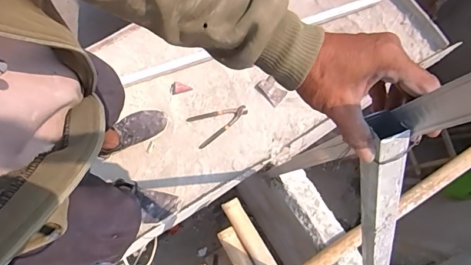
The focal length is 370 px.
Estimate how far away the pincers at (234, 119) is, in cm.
136.1
